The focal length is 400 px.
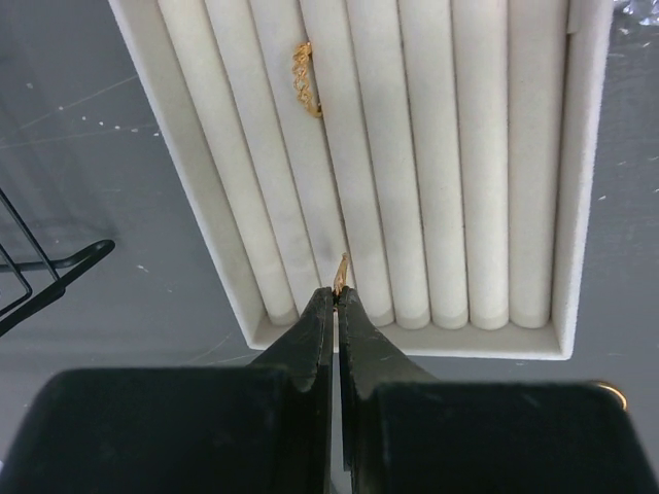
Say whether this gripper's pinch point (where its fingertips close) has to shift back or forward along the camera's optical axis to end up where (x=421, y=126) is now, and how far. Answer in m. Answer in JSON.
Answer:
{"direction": "back", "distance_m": 0.019}

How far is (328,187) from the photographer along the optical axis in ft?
0.494

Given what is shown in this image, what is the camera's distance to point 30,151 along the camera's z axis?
19.8 centimetres

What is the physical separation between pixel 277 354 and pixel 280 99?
90 mm

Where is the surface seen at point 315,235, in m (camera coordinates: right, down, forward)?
(-0.008, -0.005, 0.162)

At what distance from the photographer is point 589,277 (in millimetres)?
157

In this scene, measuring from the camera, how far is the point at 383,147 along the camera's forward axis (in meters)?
0.137

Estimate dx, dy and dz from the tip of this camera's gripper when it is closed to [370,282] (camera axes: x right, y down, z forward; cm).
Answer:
(1.4, -0.5, 1.7)

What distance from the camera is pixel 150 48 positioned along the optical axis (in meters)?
0.131

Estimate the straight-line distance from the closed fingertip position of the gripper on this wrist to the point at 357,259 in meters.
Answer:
0.022

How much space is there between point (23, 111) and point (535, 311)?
0.241 meters

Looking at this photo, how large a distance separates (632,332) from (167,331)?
0.785 feet

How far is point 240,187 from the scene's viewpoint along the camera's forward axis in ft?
0.524

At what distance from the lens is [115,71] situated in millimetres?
164

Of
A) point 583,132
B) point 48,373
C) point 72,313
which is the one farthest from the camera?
point 48,373

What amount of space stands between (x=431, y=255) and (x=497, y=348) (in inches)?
1.70

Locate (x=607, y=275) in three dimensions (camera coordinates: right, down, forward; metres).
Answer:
(0.106, 0.011, 0.155)

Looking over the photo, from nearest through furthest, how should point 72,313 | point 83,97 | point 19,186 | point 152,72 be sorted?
point 152,72
point 83,97
point 19,186
point 72,313

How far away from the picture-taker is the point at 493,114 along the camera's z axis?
0.123 meters

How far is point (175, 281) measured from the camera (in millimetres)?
219

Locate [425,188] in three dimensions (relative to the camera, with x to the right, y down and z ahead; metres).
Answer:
(0.032, -0.021, 0.141)

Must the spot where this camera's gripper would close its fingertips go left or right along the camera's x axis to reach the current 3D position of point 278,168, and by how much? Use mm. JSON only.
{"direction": "left", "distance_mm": 22}

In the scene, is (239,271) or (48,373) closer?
(239,271)

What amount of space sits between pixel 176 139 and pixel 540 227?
0.426 feet

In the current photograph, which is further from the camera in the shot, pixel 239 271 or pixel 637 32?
pixel 239 271

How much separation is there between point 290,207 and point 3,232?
0.623 feet

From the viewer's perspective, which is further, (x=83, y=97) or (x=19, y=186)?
(x=19, y=186)
